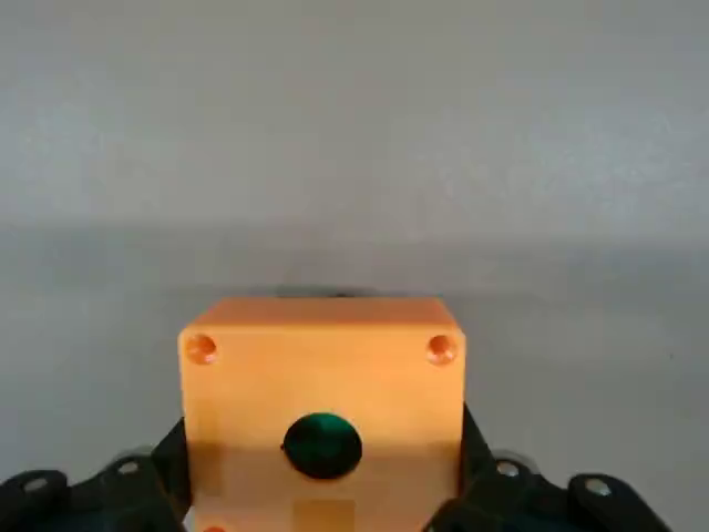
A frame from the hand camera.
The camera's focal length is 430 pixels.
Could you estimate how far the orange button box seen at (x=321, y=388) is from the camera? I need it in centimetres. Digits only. 11.9
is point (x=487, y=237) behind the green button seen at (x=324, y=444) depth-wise yes
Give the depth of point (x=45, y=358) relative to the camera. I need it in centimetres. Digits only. 20.9
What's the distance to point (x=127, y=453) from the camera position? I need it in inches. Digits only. 4.1
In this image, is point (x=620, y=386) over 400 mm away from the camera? no
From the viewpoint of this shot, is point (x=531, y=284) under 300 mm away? yes
